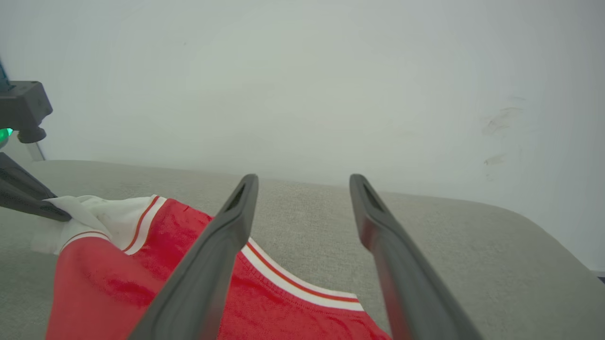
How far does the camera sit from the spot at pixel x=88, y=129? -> 27.7 inches
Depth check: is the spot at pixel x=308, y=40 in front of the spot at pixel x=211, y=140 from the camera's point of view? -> Yep
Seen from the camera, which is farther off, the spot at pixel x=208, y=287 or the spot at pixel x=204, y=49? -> The spot at pixel x=204, y=49
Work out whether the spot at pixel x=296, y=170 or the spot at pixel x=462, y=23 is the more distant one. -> The spot at pixel x=296, y=170
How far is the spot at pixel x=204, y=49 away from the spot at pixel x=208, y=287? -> 24.0 inches
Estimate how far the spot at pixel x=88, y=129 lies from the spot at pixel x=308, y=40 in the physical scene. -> 28.9 inches
